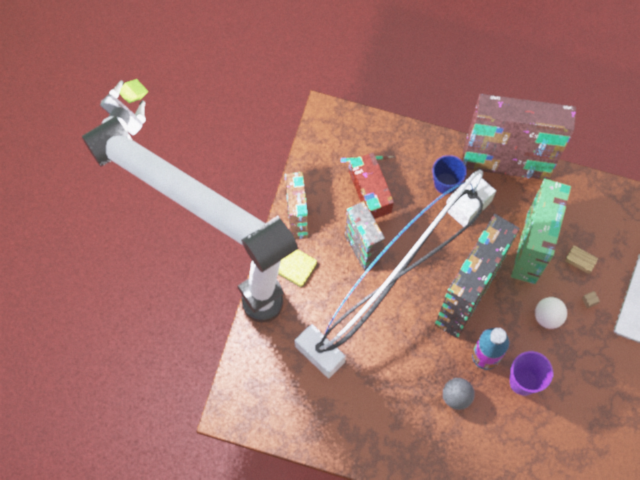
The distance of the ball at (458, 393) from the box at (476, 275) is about 0.9ft.
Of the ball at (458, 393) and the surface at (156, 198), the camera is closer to the ball at (458, 393).
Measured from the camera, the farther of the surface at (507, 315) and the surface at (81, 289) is the surface at (81, 289).
